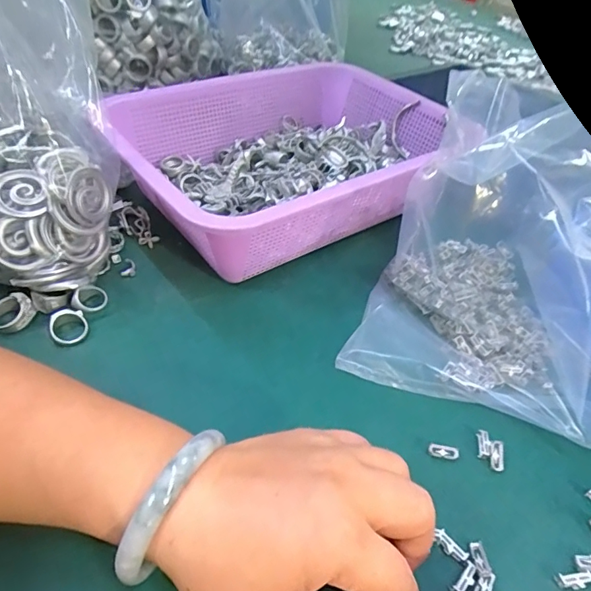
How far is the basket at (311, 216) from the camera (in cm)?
42.9
